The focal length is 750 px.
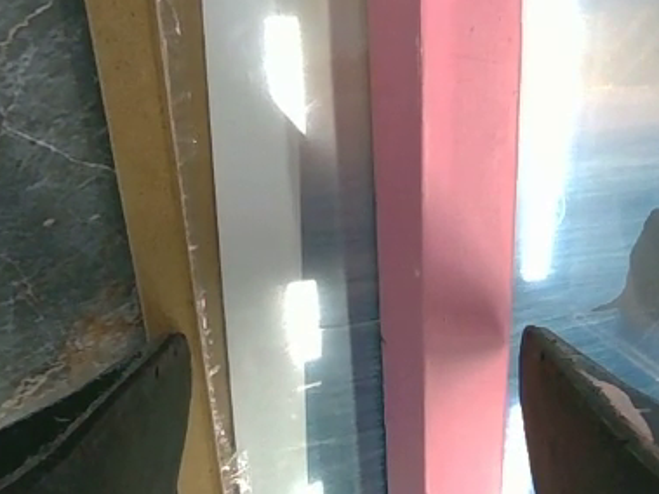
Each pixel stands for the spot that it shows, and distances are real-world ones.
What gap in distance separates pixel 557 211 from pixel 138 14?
0.340 ft

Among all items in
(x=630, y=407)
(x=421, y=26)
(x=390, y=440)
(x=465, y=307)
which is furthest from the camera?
(x=390, y=440)

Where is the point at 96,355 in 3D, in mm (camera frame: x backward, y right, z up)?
(-152, -46, -22)

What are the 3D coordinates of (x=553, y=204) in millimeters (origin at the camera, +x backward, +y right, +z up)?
(-176, 53, 10)

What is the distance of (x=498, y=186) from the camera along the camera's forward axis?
144 millimetres

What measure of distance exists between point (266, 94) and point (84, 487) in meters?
0.077

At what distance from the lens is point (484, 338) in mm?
158

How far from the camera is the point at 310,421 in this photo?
174 millimetres

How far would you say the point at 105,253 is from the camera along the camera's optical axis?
145mm

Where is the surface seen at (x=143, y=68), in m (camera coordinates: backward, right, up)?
(-0.132, -0.032, 0.031)

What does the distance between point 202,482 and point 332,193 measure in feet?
0.238

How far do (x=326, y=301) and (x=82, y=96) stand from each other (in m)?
0.064

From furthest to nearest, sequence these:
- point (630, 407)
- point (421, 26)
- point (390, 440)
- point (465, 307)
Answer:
1. point (390, 440)
2. point (465, 307)
3. point (421, 26)
4. point (630, 407)

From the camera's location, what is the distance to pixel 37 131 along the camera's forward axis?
5.21 inches

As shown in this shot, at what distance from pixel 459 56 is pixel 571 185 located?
5.7 centimetres

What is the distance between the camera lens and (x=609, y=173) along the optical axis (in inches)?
6.99

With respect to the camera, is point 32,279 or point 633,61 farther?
point 633,61

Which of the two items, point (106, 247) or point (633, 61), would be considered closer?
point (106, 247)

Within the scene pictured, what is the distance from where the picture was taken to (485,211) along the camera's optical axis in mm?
146

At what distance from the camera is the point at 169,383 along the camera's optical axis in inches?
5.16

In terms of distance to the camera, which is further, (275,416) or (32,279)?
(275,416)

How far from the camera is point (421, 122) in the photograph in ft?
0.446

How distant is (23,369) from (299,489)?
2.78 inches
